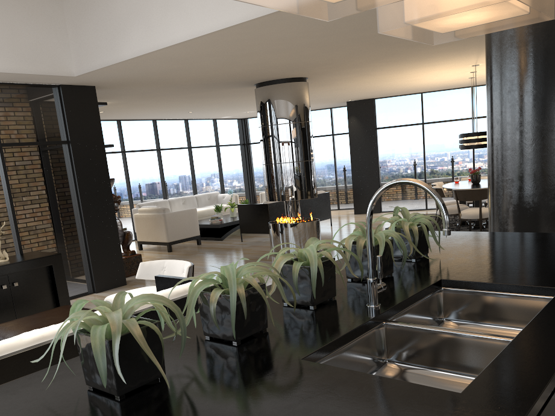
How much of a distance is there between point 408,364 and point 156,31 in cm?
473

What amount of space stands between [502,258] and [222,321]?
1346 millimetres

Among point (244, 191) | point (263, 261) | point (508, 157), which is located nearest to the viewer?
point (508, 157)

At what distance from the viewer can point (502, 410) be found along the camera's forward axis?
0.98m

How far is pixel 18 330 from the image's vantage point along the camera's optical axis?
405cm

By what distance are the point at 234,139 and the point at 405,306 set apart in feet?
44.6

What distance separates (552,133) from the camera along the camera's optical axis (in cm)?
360

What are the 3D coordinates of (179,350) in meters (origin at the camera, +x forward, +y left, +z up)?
(1.50, 0.28, -0.41)

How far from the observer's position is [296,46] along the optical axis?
5963 mm

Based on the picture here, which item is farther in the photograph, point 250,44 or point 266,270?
point 250,44

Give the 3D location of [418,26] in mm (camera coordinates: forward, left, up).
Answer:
(2354, -602, 771)

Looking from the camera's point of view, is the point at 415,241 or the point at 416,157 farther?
the point at 416,157

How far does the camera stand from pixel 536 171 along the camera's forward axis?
3645 mm

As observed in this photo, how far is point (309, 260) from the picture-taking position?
68.1 inches

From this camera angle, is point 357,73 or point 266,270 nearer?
point 266,270

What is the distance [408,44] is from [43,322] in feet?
16.4

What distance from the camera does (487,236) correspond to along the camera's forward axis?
9.14 ft

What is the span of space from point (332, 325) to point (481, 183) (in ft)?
29.4

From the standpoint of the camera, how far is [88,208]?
7186 millimetres

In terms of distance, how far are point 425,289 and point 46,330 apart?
6.66 ft

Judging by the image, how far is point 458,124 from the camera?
40.9 feet

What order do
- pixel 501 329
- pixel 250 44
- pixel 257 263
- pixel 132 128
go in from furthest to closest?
pixel 132 128 → pixel 250 44 → pixel 501 329 → pixel 257 263

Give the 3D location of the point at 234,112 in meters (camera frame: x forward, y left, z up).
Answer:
(13.13, 1.02, 2.28)
